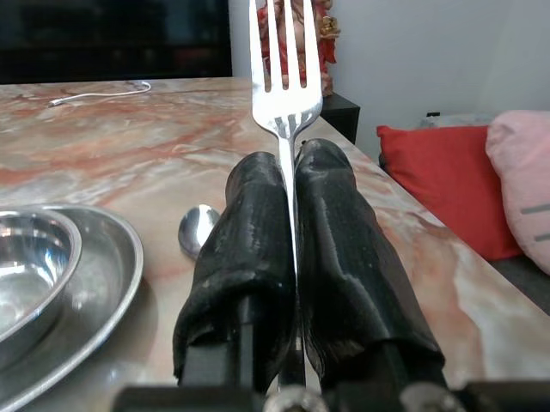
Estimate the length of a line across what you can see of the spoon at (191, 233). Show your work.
Actual size ≈ 4.8 cm
Edges: (182, 251), (208, 205)
Size in the image = √((208 - 182)² + (251 - 205)²) = 53 px
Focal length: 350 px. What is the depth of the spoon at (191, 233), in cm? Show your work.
Depth = focal length × actual size / size in the image = 350 × 4.8 / 53 = 31.7 cm
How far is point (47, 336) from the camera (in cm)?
20.2
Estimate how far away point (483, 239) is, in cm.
74.1
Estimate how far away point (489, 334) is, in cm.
23.8
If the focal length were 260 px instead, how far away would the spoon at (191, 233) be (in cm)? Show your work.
Depth = focal length × actual size / size in the image = 260 × 4.8 / 53 = 23.5 cm
